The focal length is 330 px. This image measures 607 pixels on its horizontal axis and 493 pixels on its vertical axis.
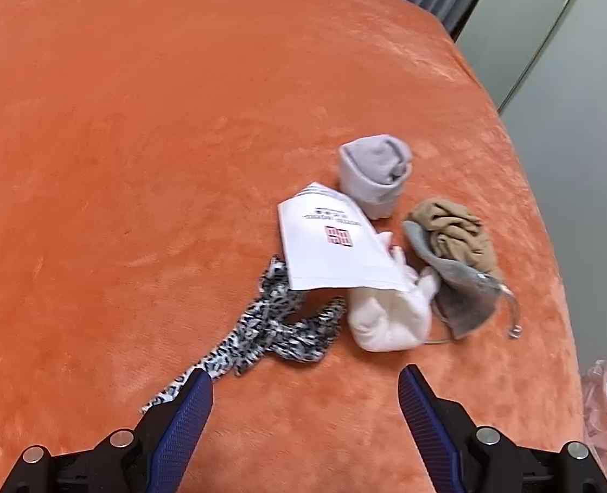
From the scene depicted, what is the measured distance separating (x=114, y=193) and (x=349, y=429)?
0.734 feet

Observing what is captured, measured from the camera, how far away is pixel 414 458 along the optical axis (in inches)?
6.80

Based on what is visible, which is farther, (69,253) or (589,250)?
(589,250)

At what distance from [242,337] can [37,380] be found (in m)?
0.13

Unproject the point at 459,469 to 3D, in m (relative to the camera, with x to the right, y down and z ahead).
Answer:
(0.038, 0.052, 0.060)

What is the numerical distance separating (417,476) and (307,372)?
0.334 ft

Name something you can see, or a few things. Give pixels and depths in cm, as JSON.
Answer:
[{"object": "rolled grey sock", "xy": [375, 173], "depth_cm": 23.9}, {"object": "leopard-print strip", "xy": [270, 331], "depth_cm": 18.0}, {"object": "red logo", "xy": [335, 244], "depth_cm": 19.6}, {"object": "grey cloth", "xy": [459, 293], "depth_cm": 23.3}, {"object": "white sock", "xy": [391, 320], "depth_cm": 18.6}, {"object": "orange bed cover", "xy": [85, 201], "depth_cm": 20.2}]

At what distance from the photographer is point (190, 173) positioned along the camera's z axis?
0.24 m

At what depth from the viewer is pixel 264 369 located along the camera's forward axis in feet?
0.59

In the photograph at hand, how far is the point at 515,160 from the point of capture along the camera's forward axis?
462 millimetres

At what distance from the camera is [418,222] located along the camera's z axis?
0.25 m

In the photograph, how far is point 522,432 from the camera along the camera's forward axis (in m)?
0.20

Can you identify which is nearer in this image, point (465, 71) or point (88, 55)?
point (88, 55)

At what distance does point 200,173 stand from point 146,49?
24.0 cm

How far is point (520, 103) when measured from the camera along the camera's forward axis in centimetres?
155.3

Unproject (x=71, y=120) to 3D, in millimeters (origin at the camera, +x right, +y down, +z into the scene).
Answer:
(-213, -124, 239)

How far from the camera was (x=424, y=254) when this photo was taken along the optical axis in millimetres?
228
